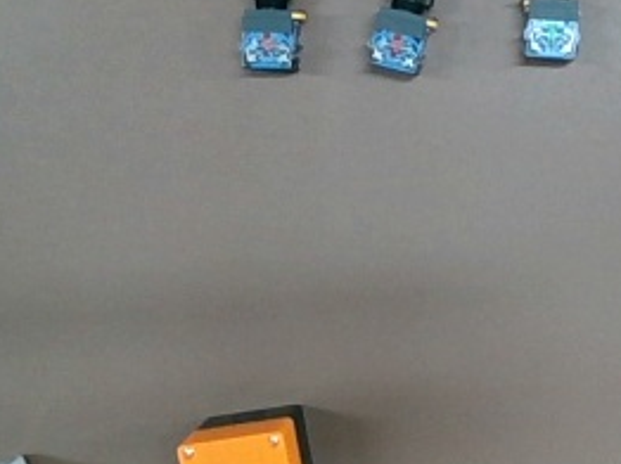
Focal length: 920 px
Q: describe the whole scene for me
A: a mostly bare grey-brown surface has three small pieces with blue patterned faces along the top edge. an orange object with a black side and a couple of screw-like dots pokes in from the bottom, and a sliver of something pale shows in the bottom left corner.
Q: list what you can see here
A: three blue-patterned pieces, an orange and black object, a bit of something pale in a corner, a grey-brown surface
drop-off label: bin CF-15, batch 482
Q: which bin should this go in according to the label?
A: bin CF-15
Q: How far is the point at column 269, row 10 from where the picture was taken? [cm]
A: 61.3 centimetres
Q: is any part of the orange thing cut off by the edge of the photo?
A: yes, its lower part runs out of the frame.
